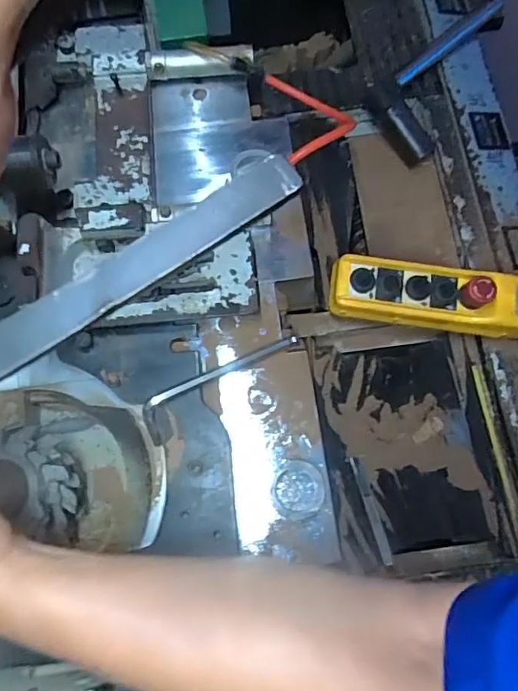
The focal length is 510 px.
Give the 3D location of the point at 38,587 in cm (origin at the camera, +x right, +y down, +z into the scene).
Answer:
(-12.3, 13.4, 28.6)

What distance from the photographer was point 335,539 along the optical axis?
0.489 metres

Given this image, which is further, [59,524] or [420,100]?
[420,100]

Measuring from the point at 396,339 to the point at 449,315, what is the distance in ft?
0.282

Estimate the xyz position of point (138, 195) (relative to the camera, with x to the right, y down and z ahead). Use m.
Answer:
(-0.133, -0.166, 0.556)

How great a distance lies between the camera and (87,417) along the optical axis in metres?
0.566

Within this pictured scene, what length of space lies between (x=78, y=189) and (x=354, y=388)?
0.394 meters

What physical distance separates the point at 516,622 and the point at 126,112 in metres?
0.591

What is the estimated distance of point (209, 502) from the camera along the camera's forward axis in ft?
1.607

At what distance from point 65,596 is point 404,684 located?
18.4cm

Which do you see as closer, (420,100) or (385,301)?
(385,301)

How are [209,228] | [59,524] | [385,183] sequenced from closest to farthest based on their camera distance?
[209,228] → [59,524] → [385,183]

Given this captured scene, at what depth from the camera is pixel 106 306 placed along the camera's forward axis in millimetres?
245

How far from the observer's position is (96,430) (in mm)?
564

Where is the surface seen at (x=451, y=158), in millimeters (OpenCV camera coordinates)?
(244, -239, 641)

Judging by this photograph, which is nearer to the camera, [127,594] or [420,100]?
[127,594]

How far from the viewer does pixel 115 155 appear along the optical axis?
571 millimetres

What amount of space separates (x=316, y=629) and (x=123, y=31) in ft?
2.131

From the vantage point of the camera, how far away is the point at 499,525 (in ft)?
1.825

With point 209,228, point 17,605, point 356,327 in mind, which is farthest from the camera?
point 356,327

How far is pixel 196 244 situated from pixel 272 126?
1.364ft

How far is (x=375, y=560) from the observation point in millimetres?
544

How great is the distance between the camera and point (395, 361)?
0.612 meters
